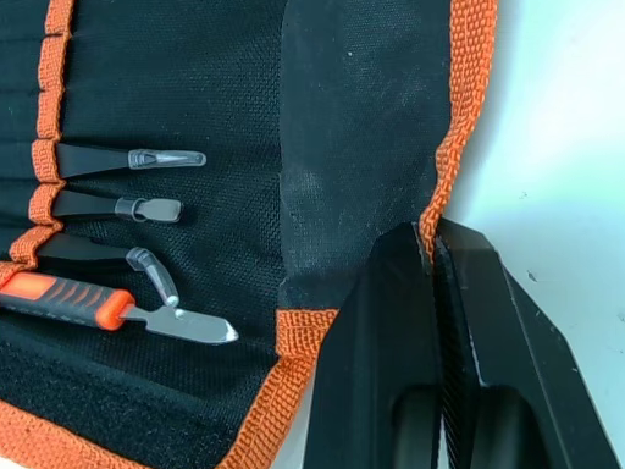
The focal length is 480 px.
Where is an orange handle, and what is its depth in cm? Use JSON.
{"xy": [77, 302], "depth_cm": 12.9}
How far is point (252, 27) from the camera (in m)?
0.126
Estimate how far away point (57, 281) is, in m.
0.137
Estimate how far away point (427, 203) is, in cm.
9.8
